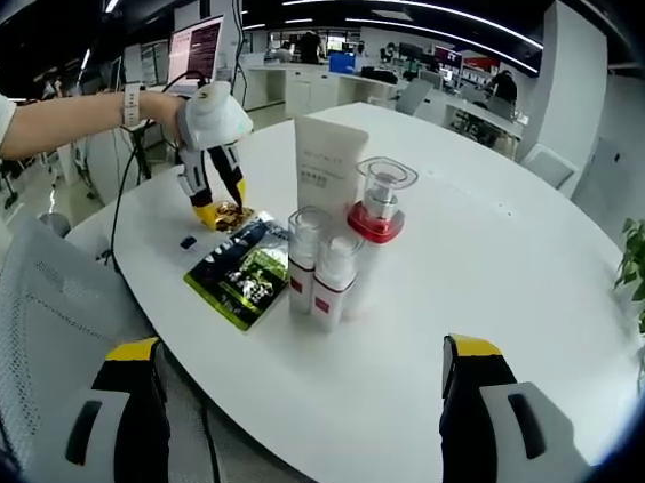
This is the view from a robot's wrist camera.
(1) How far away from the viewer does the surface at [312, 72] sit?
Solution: About 221.2 centimetres
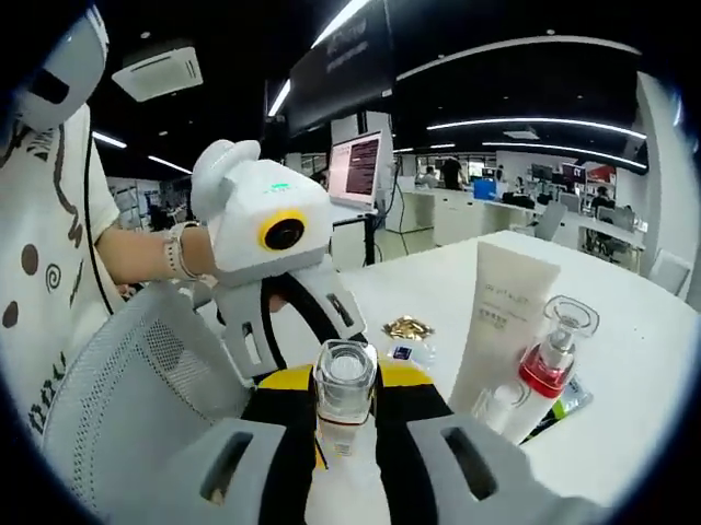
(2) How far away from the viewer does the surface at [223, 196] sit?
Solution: About 11.0 centimetres
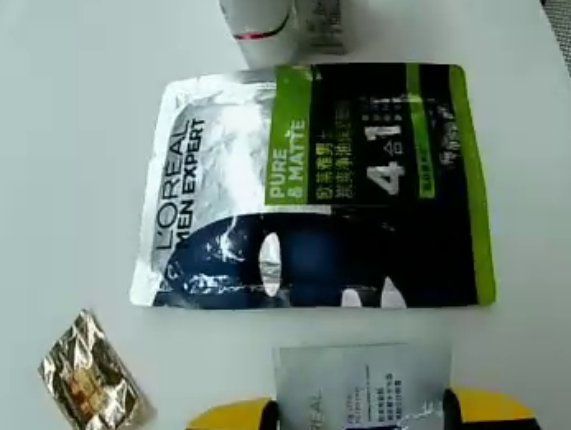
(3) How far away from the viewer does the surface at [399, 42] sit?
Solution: About 16.5 centimetres
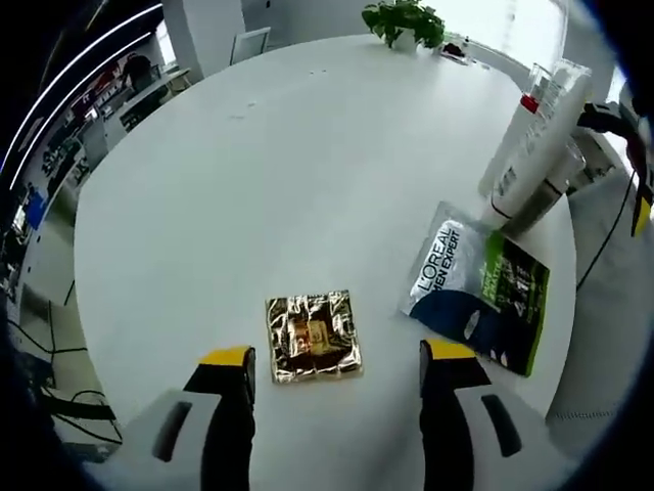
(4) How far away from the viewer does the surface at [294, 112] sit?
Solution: About 29.2 centimetres
